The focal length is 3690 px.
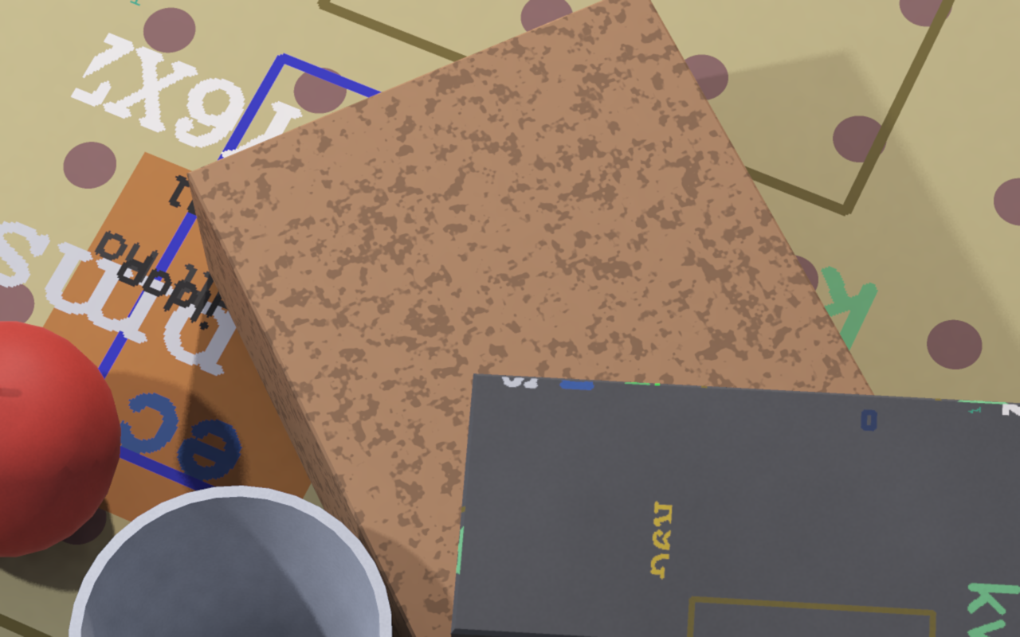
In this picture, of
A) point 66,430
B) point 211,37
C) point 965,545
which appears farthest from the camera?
point 211,37

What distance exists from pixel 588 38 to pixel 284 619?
0.182 metres

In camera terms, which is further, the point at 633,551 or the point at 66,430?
the point at 66,430

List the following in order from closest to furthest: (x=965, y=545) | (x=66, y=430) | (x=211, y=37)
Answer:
(x=965, y=545) → (x=66, y=430) → (x=211, y=37)

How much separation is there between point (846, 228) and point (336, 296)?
0.533 ft

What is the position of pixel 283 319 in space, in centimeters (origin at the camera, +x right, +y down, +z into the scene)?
(-6.1, 0.0, 99.0)

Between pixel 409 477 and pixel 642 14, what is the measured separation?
15.4cm

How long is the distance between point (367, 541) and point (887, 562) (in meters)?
0.268

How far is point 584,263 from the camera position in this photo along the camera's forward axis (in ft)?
3.264

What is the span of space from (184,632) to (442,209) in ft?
0.440

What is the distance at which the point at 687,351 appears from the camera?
98.2 cm

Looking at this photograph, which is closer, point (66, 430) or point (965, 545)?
point (965, 545)

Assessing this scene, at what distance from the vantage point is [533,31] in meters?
1.028

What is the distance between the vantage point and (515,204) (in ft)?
3.292

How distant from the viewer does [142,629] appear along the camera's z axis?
3.184ft

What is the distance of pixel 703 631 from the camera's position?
71.2 cm

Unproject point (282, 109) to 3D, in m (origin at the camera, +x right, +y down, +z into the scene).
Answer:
(-0.067, -0.062, 1.088)

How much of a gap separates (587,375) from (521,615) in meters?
0.269

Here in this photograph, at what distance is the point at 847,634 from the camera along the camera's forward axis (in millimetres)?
711

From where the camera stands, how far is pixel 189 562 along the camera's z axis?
0.966 meters

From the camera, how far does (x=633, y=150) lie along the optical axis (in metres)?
1.010

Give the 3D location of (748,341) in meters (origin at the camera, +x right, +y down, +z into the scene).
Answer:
(0.064, 0.006, 0.983)
